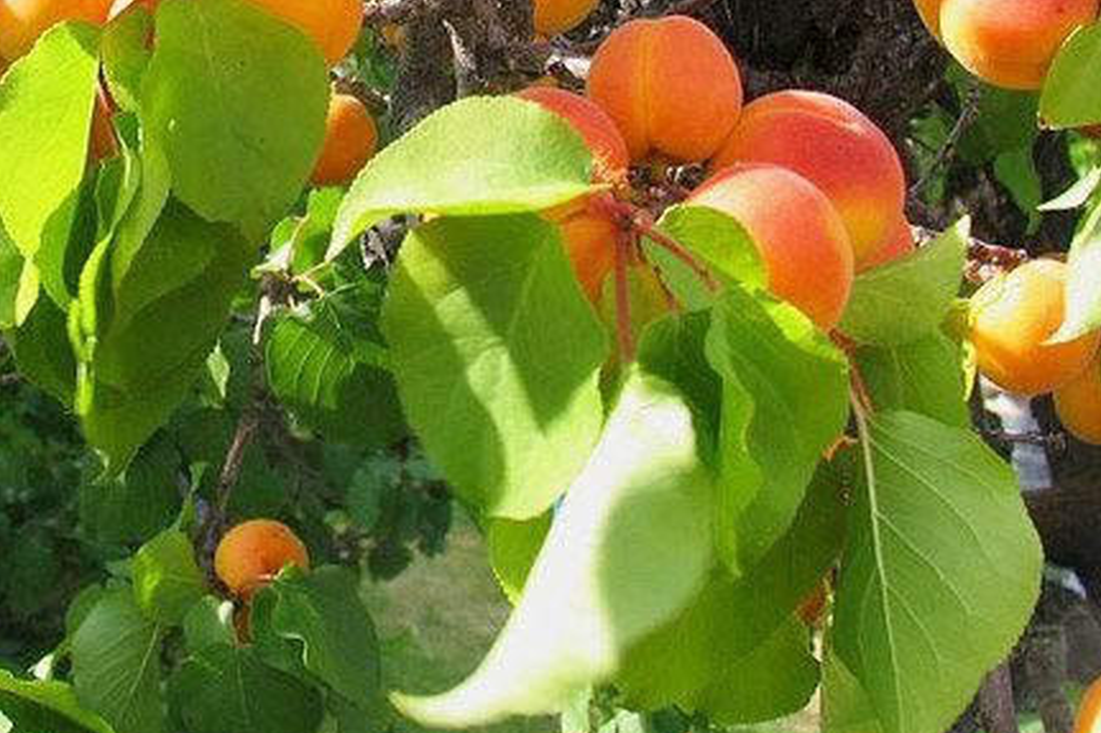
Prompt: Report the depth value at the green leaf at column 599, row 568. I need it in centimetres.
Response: 42

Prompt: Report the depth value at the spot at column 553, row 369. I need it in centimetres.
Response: 47

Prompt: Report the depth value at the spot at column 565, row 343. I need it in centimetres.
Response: 47

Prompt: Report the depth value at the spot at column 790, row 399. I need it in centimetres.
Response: 46

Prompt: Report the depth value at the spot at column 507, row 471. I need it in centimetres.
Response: 46

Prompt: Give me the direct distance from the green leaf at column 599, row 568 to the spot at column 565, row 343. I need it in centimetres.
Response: 6

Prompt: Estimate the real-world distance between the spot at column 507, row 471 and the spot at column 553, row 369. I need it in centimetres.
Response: 2

